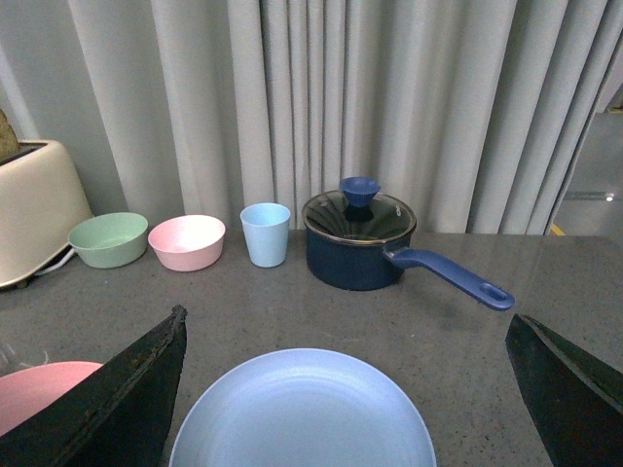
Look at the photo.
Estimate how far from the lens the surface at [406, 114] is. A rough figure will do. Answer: about 60 centimeters
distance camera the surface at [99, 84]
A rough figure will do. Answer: about 58 centimeters
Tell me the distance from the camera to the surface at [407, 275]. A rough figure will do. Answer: about 59 centimeters
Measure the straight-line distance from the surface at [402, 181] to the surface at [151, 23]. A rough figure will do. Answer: about 46 centimeters
